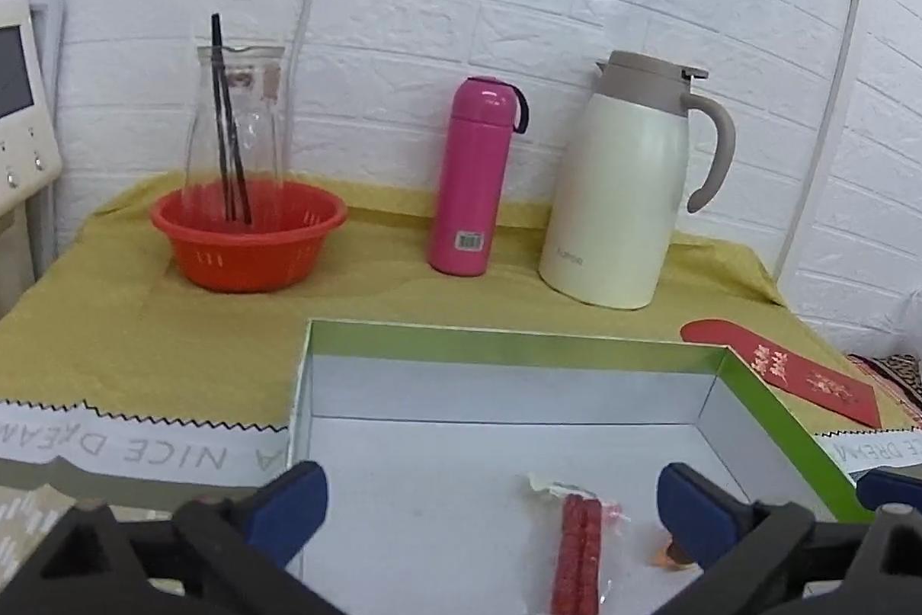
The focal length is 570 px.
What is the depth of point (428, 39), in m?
0.53
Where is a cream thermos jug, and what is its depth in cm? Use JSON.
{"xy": [622, 177], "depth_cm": 53.1}
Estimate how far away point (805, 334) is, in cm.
63.3
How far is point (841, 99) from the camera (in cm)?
63.7
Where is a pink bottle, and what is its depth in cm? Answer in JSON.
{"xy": [486, 104], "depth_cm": 50.8}
